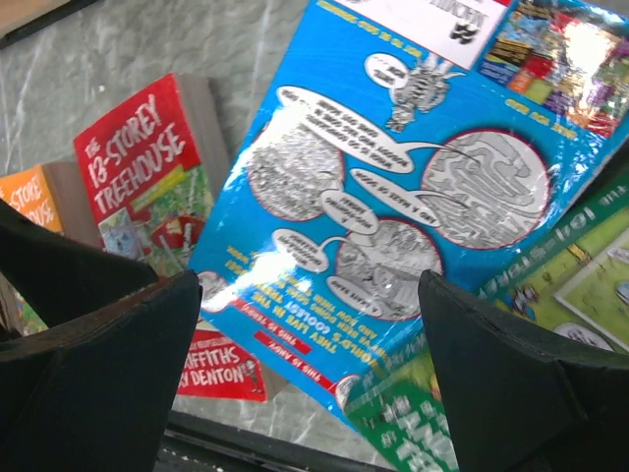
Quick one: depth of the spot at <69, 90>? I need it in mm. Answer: 301 mm, roughly.
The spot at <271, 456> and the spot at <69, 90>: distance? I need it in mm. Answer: That's roughly 317 mm.
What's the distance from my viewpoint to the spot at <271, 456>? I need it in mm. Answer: It's about 267 mm away.
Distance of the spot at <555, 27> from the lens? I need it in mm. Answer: It's about 128 mm away.
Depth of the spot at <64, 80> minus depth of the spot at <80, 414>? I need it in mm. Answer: Close to 223 mm.
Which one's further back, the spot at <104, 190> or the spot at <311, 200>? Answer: The spot at <104, 190>, it's more distant.
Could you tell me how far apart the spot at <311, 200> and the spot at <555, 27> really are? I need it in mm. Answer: About 110 mm apart.
